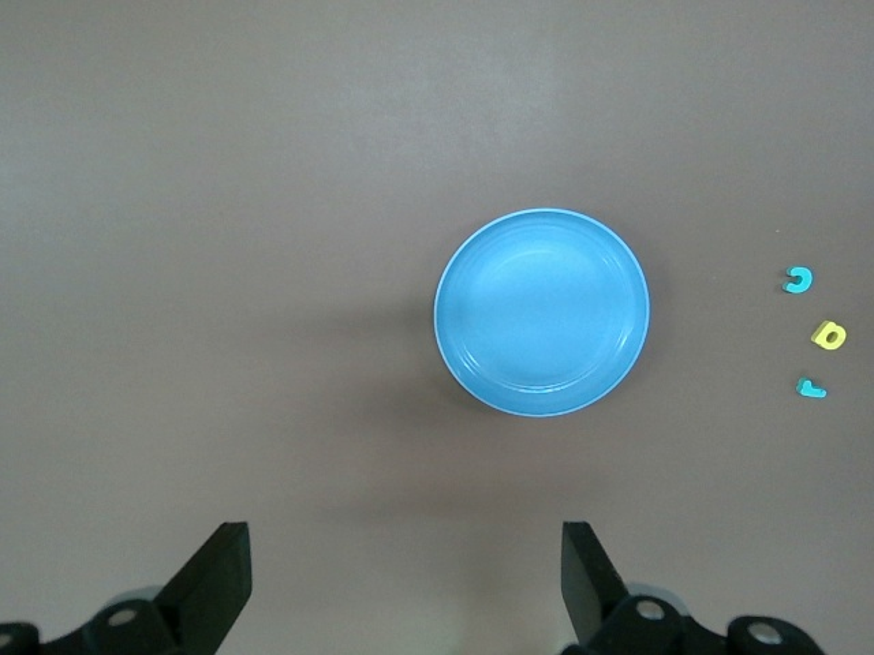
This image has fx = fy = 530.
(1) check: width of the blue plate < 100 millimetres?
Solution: nope
